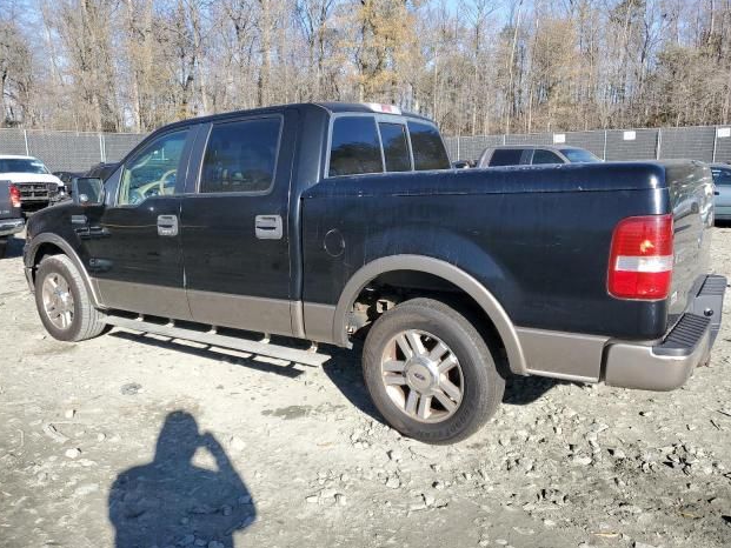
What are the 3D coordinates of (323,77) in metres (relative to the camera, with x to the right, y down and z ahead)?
(-2.53, -11.78, 35.09)

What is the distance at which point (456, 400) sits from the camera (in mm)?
3394

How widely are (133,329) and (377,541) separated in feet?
10.5

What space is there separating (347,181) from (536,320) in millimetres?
1406

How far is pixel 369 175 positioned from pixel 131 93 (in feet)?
118

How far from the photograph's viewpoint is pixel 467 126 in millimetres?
43782

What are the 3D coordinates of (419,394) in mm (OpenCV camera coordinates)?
(324, 721, 3518)

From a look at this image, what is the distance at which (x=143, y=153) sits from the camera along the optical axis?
484cm

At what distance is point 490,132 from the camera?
43.6 metres

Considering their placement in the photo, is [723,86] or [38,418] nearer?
[38,418]

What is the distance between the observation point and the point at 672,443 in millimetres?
3511

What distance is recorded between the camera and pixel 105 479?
3250mm

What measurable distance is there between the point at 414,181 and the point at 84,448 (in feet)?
8.42

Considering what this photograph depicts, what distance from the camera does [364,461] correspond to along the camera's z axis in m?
3.40

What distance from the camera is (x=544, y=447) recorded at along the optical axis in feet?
11.5

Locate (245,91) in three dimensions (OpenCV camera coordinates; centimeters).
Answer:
(-701, -1068, 3427)

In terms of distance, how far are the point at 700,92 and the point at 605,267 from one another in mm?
39416

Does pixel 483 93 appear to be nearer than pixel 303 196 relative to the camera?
No

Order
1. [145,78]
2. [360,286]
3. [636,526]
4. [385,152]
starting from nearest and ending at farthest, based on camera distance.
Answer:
[636,526], [360,286], [385,152], [145,78]

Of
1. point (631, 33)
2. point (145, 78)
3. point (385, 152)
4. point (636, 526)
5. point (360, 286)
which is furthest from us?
point (631, 33)

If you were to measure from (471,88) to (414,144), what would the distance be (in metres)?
40.1

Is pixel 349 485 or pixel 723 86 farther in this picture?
pixel 723 86

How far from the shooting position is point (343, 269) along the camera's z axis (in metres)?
3.64
